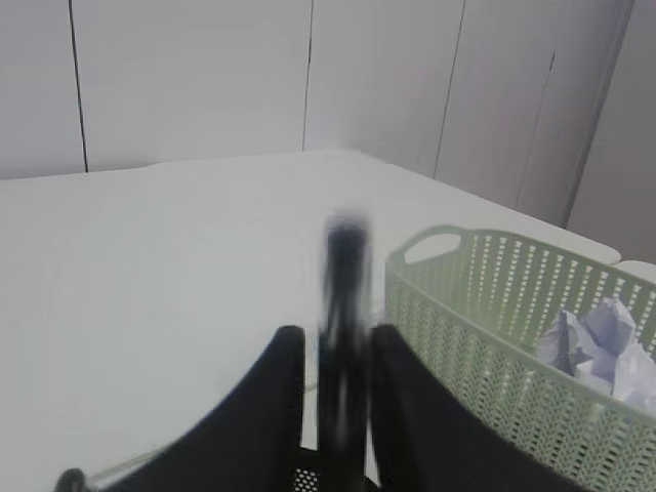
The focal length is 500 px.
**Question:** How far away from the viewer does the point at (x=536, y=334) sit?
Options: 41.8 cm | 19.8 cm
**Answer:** 41.8 cm

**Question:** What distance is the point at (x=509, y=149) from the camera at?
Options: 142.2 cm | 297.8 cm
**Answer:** 142.2 cm

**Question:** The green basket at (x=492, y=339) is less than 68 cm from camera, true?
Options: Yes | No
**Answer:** Yes

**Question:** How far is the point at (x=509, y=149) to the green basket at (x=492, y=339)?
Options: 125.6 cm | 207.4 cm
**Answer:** 125.6 cm

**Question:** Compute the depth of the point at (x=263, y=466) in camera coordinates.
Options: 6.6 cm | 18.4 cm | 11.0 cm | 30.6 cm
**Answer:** 6.6 cm

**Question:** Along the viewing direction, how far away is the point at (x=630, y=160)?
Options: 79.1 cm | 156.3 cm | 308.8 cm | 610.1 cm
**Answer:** 156.3 cm

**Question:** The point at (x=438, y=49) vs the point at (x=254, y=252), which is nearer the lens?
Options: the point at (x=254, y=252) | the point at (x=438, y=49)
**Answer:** the point at (x=254, y=252)

